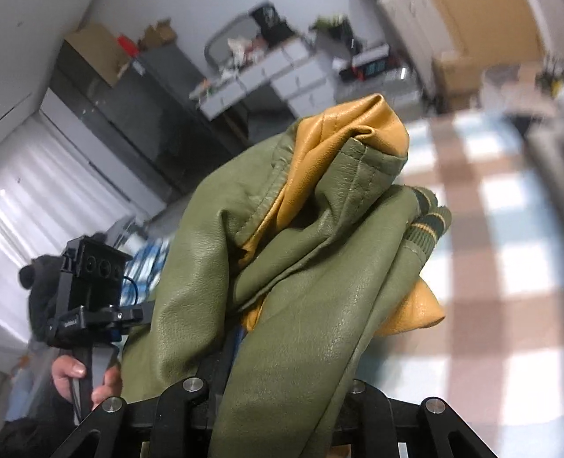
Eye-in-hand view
Query: Now determine: the point at column 431, row 169 or the point at column 409, row 109, which is farther from the camera?
Result: The point at column 409, row 109.
Query: What's the difference between how far the point at column 166, row 84 is and how far the point at column 454, row 398 is from the camera (meters)?
Result: 1.64 meters.
Query: Report the depth value at the point at column 55, row 199. (in meters)
Result: 2.37 meters.
